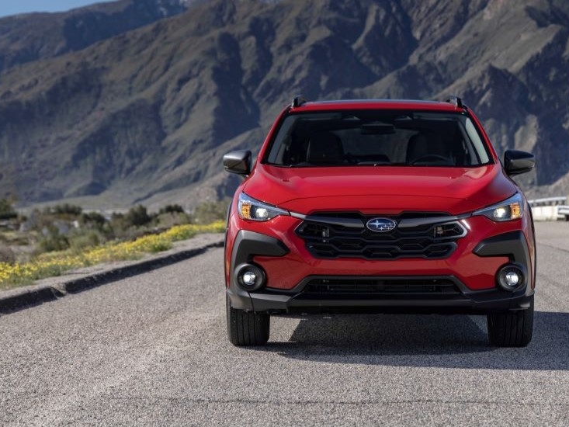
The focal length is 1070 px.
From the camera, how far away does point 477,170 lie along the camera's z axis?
7.97m

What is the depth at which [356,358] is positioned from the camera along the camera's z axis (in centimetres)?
725

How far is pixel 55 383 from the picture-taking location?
21.3ft

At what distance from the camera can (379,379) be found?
21.3ft

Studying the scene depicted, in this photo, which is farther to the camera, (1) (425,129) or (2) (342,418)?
(1) (425,129)

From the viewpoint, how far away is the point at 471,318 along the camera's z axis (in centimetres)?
933

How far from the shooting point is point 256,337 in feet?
25.2

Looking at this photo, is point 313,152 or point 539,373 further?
point 313,152

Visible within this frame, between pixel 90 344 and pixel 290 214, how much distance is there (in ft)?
6.60

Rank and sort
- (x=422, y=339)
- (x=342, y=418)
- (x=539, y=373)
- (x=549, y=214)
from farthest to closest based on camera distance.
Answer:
(x=549, y=214), (x=422, y=339), (x=539, y=373), (x=342, y=418)

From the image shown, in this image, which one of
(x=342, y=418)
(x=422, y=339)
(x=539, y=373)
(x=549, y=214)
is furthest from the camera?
(x=549, y=214)

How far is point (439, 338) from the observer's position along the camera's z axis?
321 inches

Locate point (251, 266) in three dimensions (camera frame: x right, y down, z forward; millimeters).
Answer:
(-224, 357, 7202)

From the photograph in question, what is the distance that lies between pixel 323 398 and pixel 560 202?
51.8 m

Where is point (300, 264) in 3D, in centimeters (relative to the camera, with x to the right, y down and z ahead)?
(11, 33, 703)

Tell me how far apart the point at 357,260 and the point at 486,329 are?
2103 mm

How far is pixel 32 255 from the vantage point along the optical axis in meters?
37.7

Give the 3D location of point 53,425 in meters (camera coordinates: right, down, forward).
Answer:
(-1.15, 1.06, 5.39)

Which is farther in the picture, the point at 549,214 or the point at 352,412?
the point at 549,214

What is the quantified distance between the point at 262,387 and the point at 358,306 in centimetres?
106

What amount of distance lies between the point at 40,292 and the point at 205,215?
37378 mm

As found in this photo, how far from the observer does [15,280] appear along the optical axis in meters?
12.9

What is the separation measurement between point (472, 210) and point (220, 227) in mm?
26382
